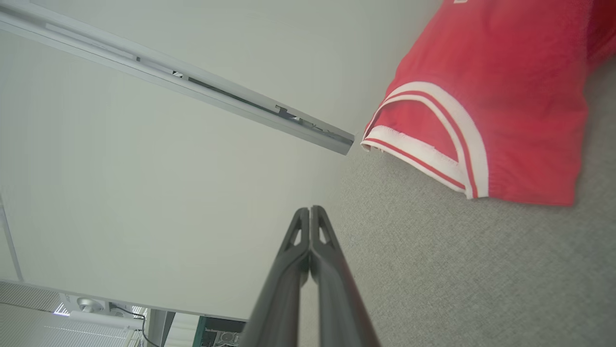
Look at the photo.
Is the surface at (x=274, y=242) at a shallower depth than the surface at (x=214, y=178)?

no

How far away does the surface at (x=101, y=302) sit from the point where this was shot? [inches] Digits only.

45.4

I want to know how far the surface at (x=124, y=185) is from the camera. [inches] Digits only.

30.2

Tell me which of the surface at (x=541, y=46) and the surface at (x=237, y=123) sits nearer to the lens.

surface at (x=541, y=46)

